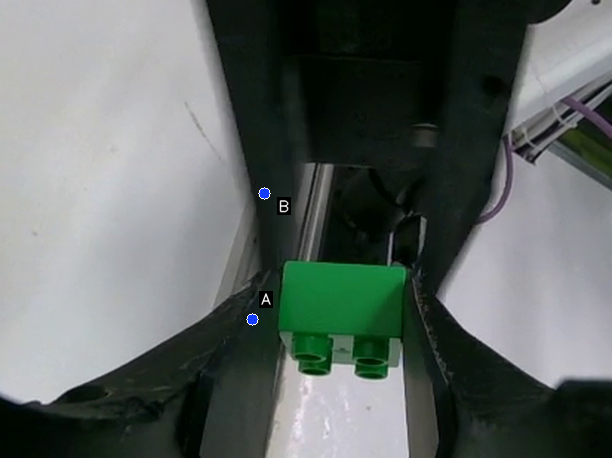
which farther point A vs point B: Point B
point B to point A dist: 6.0 cm
